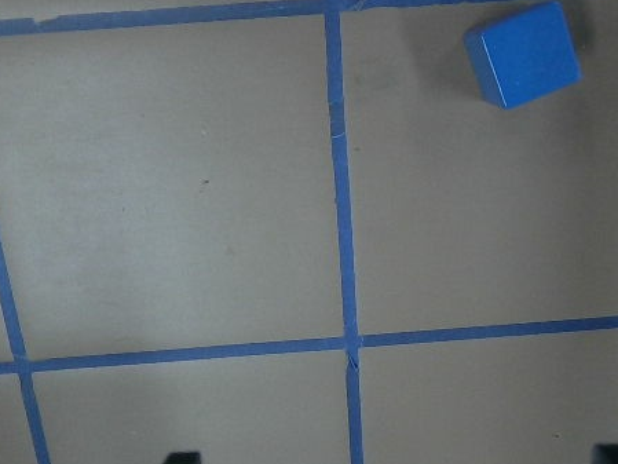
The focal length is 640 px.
depth to the surface at x=80, y=8 (centimeters):
41.6
estimated depth of the surface at x=347, y=6 (centimeters):
41.2
range to the surface at x=50, y=306 (centimeters):
47.6
d(the surface at x=347, y=6, the surface at x=598, y=247) (centimeters):
24.7
camera depth of the surface at x=598, y=247 (centimeters):
45.6
the surface at x=80, y=8 / the surface at x=386, y=156 distance (centimeters):
21.9
camera-to-surface at x=386, y=156 distance (centimeters):
44.0
